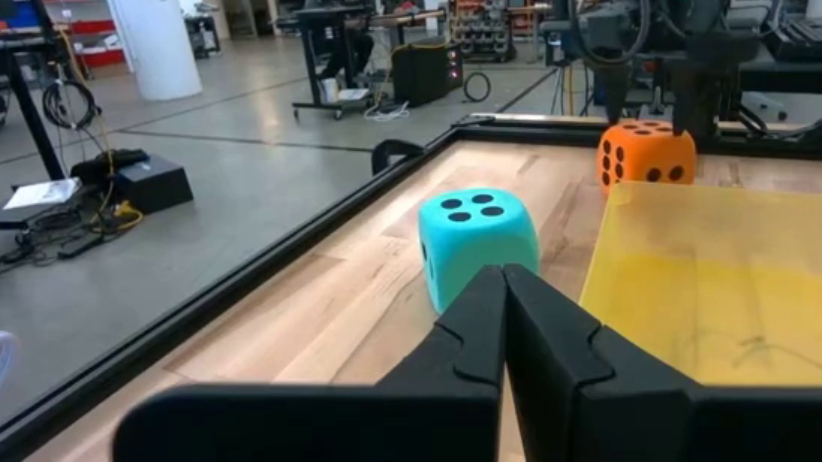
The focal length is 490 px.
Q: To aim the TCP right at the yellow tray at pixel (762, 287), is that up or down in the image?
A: down
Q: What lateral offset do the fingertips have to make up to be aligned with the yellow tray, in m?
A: right 0.232
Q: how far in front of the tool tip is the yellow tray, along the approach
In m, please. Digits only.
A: 0.242
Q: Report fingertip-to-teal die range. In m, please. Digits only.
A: 0.236
